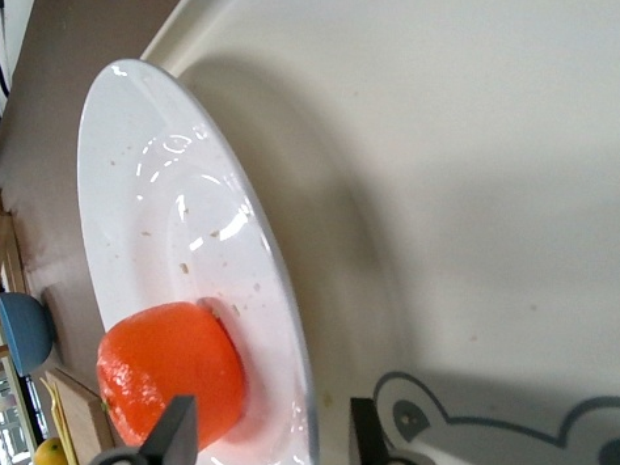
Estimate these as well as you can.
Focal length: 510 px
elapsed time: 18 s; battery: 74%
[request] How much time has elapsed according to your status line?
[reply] 18 seconds
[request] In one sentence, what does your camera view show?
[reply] It shows a glossy orange-red object on a white plate, with the dark tips of a gripper close by and a brown surface behind.
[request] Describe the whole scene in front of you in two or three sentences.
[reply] A shiny orange-red object sits near the edge of a white plate scattered with a few crumbs, and the plate rests on a pale surface with a dark line drawing on it. Dark gripper fingers reach in from the edge of the view. In the background there is a brown surface with a blue bowl-like object and some wooden items.
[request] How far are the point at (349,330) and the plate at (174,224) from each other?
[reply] Approximately 4.8 inches.
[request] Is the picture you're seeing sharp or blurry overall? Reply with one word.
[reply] Sharp
